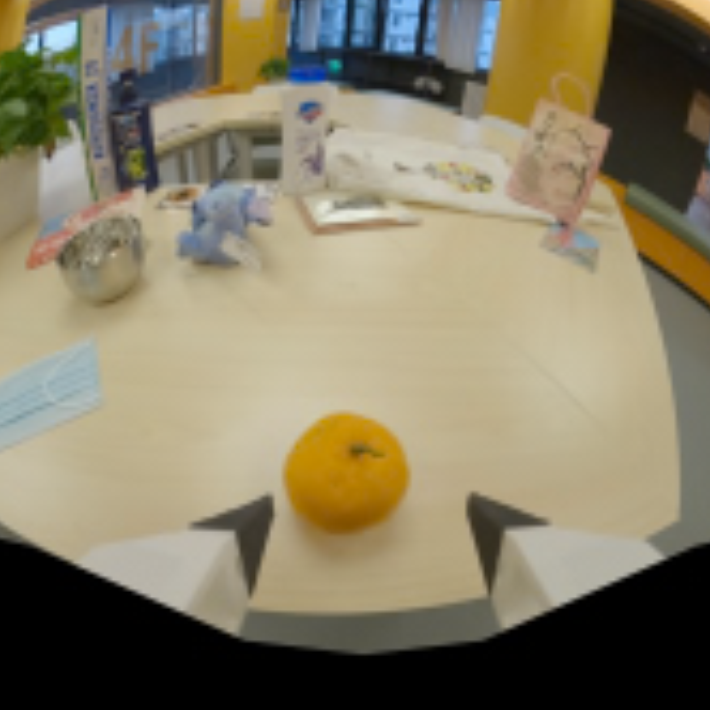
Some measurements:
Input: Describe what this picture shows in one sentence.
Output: A gripper reaches toward an orange fruit on a pale wooden table, with a metal bowl, a blue plush toy, a face mask and other items further back.
Input: What's the z-distance of the round desk @ <421, 374> from the camera?
Output: 0.324 meters
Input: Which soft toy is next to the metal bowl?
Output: The blue plush toy
Input: How far does the orange @ <348, 472> lie from the point of view of this shot?
Output: 0.193 meters
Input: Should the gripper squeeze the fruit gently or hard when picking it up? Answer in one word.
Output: Gently
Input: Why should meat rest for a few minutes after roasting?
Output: Resting helps the meat keep its juices when it is cut.
Input: Tell me the distance from the viewpoint to the small gift bag @ <566, 164>.
Output: 0.522 meters
